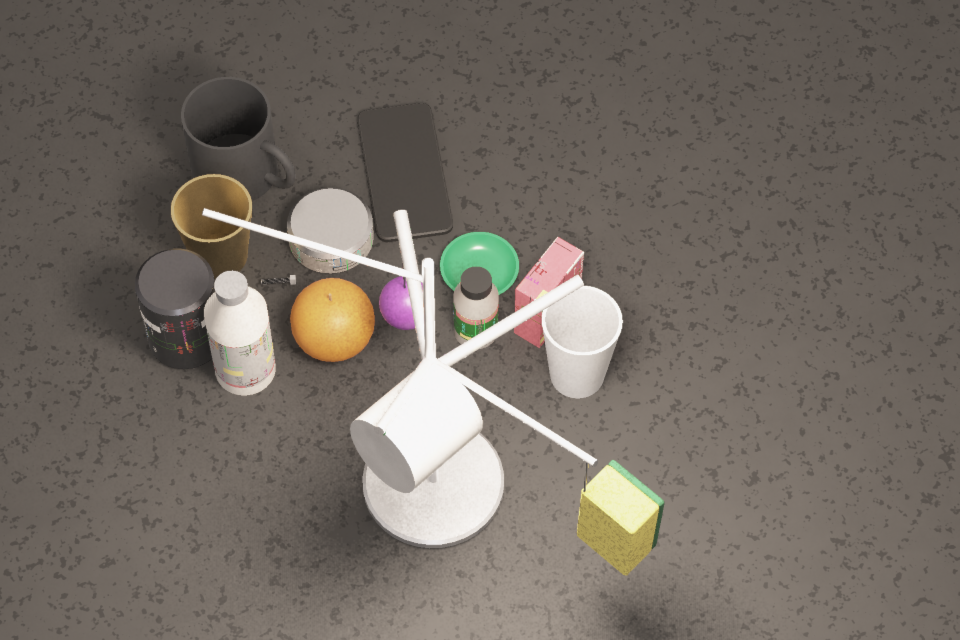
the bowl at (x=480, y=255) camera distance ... 222 centimetres
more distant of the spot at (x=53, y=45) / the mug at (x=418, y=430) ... The spot at (x=53, y=45)
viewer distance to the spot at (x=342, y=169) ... 228 centimetres
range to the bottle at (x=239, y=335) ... 205 centimetres
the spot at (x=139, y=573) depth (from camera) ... 205 centimetres
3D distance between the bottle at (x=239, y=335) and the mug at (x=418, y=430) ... 28 centimetres
